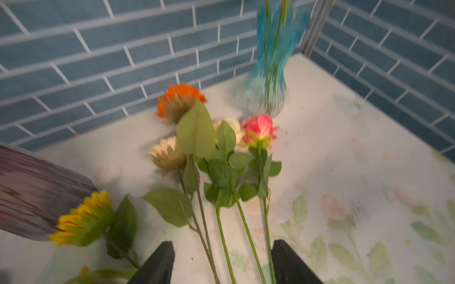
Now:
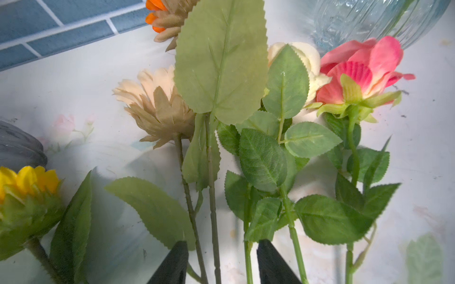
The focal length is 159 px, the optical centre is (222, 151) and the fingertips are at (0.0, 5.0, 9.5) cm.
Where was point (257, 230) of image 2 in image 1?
[220, 203]
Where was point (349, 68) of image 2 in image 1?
[252, 127]
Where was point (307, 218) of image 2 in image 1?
[243, 194]
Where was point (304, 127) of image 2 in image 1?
[236, 154]
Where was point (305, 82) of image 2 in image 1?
[234, 135]
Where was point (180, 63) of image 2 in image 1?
[178, 135]
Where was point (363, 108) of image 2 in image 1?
[263, 143]
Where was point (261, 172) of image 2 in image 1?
[220, 178]
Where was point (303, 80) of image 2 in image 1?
[233, 134]
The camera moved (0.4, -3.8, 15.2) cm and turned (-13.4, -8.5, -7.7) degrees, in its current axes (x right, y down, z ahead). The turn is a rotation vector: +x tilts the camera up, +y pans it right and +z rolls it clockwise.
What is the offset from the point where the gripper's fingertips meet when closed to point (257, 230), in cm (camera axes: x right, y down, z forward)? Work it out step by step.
Same point in image 1: (220, 203)
Lens distortion: small
With the camera's turn undone = (220, 203) rotated by (13.4, 8.5, 7.7) degrees = (239, 165)
Parallax in y = 165 - 230 = -65 px
Pixels from centre = 165 - 151 = 14 px
Depth = (focal length * move down - pixels from centre * move ahead) / parallax = (159 * (-3.8) - 14 * 15.2) / (-65) = (-604.2 - 212.8) / (-65) = -817 / (-65) = 12.6 cm
Right of the camera ≈ 2.8 cm
Down from the camera ≈ 5.8 cm
From the fingertips = (right, down, depth) - fingertips = (2.8, 5.8, 12.6) - (0.0, 5.0, 9.5) = (2.8, 0.8, 3.1) cm
Would closing now pinch that exact spot? no
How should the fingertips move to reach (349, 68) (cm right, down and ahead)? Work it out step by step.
Same point in image 1: (252, 127)
Lens distortion: small
With the camera's turn undone = (252, 127) rotated by (13.4, 8.5, 7.7) degrees = (286, 91)
Parallax in x = 286 - 349 = -63 px
Pixels from centre = 286 - 222 = 64 px
Depth = (focal length * move right - pixels from centre * move ahead) / parallax = (159 * 0.4 - 64 * 15.2) / (-63) = (63.6 - 972.8) / (-63) = -909.2 / (-63) = 14.4 cm
Right of the camera ≈ 11.5 cm
Down from the camera ≈ -7.1 cm
From the fingertips = (right, down, depth) - fingertips = (11.5, -7.1, 14.4) - (0.0, 5.0, 9.5) = (11.5, -12.1, 4.9) cm
Would closing now pinch that exact spot? no
